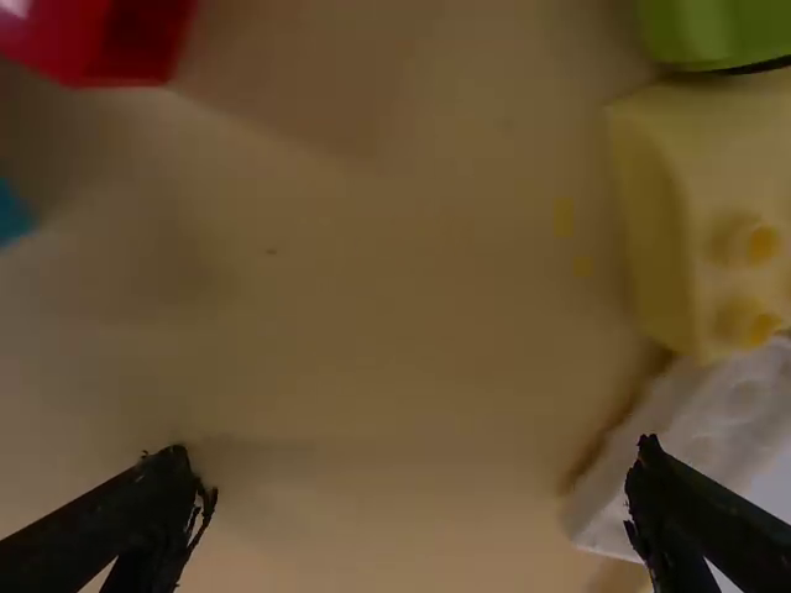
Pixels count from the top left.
Q1. how far from the white block at (705, 458) are the gripper tips right now
(Unit: inches)
A1. 2.8

Q2. right shift needed to reach the pale yellow block at (692, 222)? Yes or no?
A2. Yes

